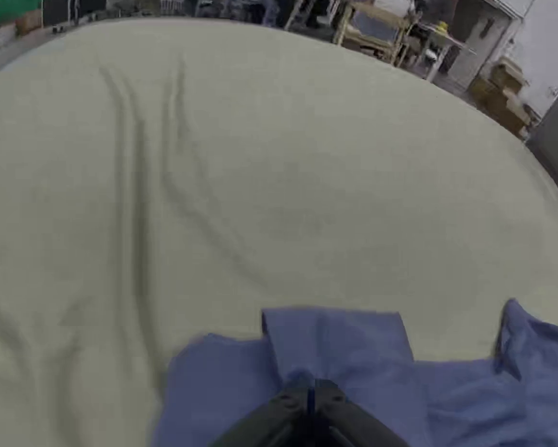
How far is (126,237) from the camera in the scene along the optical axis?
0.587 ft

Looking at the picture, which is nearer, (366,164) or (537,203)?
(366,164)

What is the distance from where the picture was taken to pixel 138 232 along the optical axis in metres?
0.184

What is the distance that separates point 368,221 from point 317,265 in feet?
0.250

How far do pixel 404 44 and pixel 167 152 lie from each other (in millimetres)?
2635

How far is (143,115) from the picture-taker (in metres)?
0.287

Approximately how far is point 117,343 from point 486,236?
384 millimetres

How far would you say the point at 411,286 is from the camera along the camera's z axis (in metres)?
0.199

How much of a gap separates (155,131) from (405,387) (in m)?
0.316

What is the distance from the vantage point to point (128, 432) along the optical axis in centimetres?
10.0

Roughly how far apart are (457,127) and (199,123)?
56.3 centimetres

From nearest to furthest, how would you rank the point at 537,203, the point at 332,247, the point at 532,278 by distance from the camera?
the point at 332,247 → the point at 532,278 → the point at 537,203

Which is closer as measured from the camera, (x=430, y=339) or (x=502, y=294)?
(x=430, y=339)

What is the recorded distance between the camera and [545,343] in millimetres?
177

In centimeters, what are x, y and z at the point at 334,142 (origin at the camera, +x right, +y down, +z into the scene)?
(6.4, -9.8, 31.8)

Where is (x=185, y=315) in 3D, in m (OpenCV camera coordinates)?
(-0.057, 0.053, 0.151)

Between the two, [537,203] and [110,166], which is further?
[537,203]

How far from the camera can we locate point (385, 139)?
0.361m

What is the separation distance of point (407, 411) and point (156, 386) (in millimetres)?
140

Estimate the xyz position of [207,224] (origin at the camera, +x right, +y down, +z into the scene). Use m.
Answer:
(-0.053, 0.000, 0.201)

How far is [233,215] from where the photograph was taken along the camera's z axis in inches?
8.31

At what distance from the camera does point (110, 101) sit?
0.306 m

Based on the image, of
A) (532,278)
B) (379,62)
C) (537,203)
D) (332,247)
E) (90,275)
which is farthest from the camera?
(379,62)
